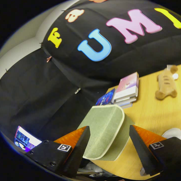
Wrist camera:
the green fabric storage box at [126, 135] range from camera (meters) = 0.289
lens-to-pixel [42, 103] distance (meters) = 0.901
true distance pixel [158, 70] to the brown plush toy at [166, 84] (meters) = 0.326
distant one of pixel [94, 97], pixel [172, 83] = pixel [94, 97]
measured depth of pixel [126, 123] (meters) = 0.304
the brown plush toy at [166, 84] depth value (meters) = 0.280
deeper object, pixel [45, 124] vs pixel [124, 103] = pixel [45, 124]
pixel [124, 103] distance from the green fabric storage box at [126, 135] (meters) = 0.246
